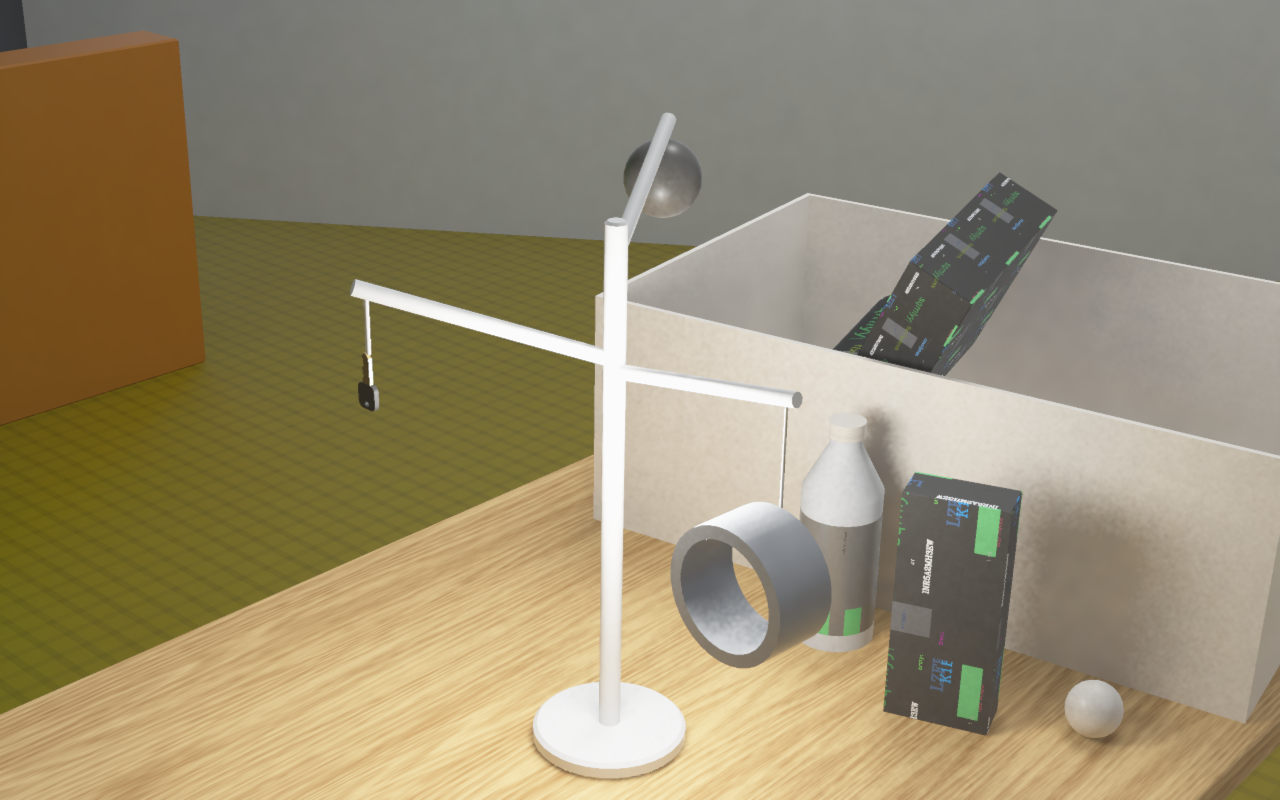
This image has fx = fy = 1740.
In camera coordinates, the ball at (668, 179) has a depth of 1.22 metres.
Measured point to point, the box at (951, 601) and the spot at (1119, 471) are 0.17 metres apart.
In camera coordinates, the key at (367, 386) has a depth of 1.14 metres.
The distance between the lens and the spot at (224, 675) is 1.36 metres.
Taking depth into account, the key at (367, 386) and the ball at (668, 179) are 0.26 metres apart.
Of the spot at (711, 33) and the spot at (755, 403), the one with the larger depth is the spot at (711, 33).
